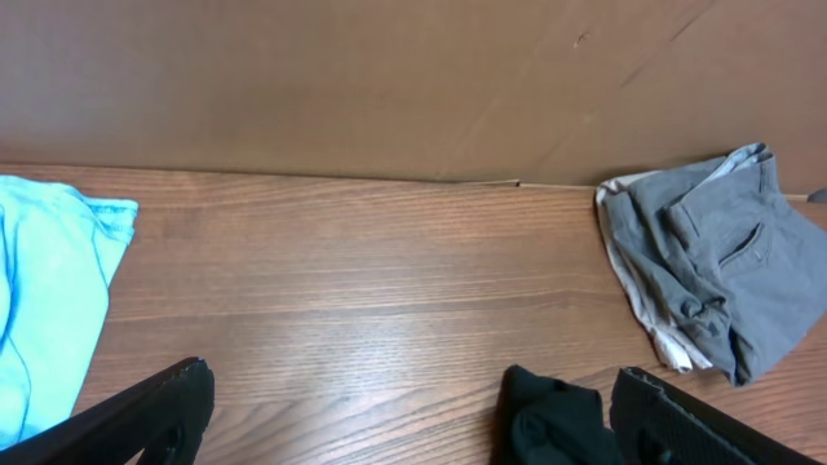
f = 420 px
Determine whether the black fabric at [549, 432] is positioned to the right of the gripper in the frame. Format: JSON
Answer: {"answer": true}
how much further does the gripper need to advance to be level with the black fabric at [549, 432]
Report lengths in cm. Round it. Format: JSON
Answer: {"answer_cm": 21}
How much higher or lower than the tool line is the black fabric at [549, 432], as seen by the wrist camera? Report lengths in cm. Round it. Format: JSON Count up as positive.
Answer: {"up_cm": -28}
